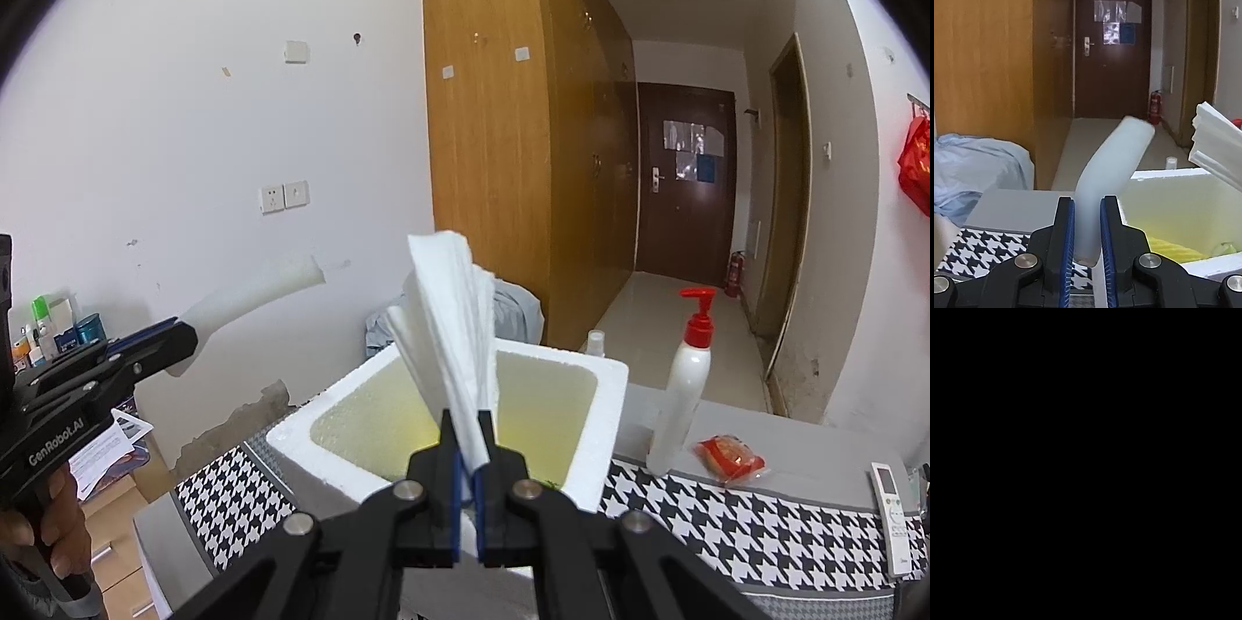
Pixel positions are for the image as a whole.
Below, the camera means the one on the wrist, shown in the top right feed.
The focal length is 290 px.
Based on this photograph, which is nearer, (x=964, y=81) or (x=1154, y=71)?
(x=964, y=81)

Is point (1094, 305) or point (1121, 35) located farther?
point (1121, 35)

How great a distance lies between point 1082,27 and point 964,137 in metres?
2.730

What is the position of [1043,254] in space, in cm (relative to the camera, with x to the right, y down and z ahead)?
(-1.4, 3.1, 8.5)

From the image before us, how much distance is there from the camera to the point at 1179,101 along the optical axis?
9.827 ft

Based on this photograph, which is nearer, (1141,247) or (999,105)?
(1141,247)

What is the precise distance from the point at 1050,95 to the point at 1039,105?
400mm

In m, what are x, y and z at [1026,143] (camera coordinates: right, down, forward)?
(-0.324, -0.055, 1.503)

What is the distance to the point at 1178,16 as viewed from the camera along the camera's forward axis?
111.52 inches

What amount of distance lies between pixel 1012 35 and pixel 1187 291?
143.1 cm

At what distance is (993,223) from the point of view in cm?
49.1

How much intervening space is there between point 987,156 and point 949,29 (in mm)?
704

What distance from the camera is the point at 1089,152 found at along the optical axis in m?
2.877

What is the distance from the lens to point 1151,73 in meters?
3.787

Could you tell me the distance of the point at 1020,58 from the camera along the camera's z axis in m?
1.337

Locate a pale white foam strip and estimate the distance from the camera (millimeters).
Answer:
(1112,160), 138 millimeters

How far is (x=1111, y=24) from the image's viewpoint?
11.680 ft

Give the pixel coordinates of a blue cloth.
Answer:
[958, 175]

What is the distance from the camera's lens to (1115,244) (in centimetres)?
8.8
